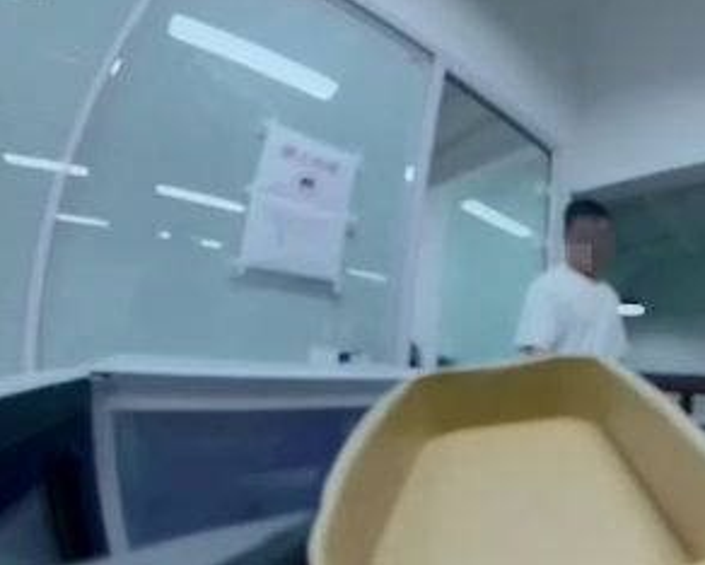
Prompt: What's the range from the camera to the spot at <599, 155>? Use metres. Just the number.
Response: 1.78

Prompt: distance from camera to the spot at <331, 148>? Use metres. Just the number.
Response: 1.29

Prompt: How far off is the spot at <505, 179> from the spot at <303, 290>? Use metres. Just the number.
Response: 1.36

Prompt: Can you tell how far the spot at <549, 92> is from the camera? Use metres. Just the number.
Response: 1.91

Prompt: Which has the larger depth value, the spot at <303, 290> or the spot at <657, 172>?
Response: spot at <657, 172>

